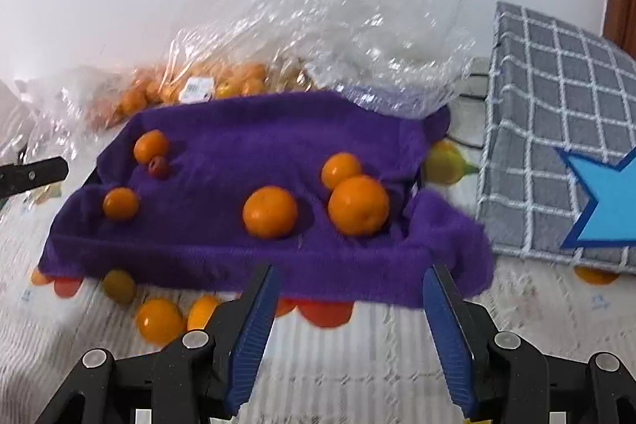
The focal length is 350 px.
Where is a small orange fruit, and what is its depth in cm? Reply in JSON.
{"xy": [269, 212], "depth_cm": 24.9}
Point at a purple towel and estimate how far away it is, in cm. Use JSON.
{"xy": [291, 152], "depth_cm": 33.7}
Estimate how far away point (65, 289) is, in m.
0.233
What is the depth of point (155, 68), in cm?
49.4
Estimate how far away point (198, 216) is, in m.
0.285
